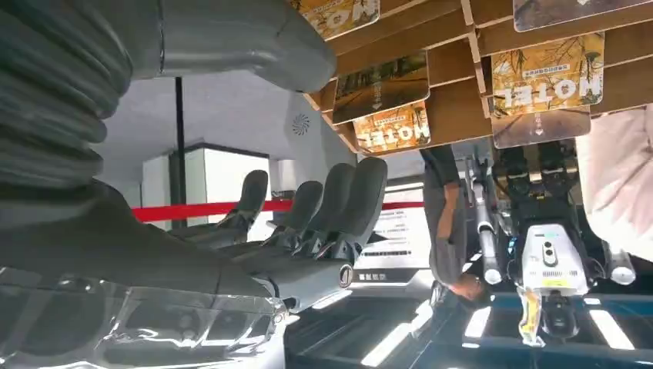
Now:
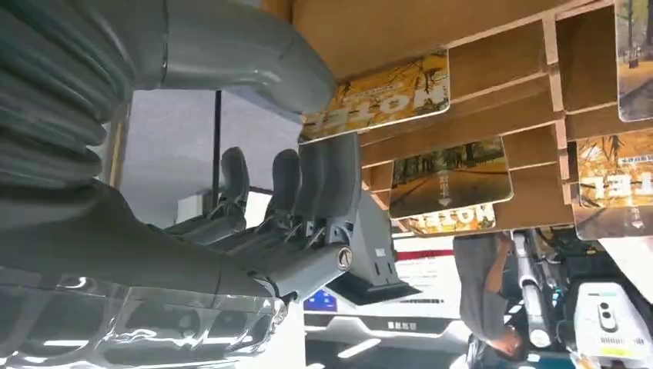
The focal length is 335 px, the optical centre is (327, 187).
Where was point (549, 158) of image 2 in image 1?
[468, 74]
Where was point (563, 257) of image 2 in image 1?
[515, 203]
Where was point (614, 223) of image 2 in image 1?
[522, 132]
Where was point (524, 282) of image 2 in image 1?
[481, 228]
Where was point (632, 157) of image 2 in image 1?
[533, 70]
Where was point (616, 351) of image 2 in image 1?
[555, 282]
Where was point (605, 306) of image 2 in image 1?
[548, 245]
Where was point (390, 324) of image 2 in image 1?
[360, 276]
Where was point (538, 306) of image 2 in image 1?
[492, 248]
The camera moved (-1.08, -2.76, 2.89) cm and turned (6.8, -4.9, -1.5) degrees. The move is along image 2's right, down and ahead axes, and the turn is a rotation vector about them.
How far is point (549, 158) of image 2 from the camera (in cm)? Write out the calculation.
In image 1: (468, 74)
Lens distortion: small
With the camera's turn undone = (468, 74) rotated by (-6.8, 4.9, 1.5) degrees = (500, 117)
Parallax in x = 500 − 549 = -49 px
Pixels from centre = 500 − 327 = 173 px
Depth = (focal length × move right − pixels from centre × move ahead) / parallax = (335 × (-1.08) − 173 × 2.89) / (-49) = (-361.8 − 499.97) / (-49) = -861.77 / (-49) = 17.6 cm
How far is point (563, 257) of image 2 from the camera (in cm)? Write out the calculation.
In image 1: (515, 203)
Lens distortion: small
With the camera's turn undone = (515, 203) rotated by (-6.8, 4.9, 1.5) degrees = (557, 251)
Parallax in x = 557 − 563 = -6 px, too small to triangulate
Depth by eye ≈ 170.5 cm
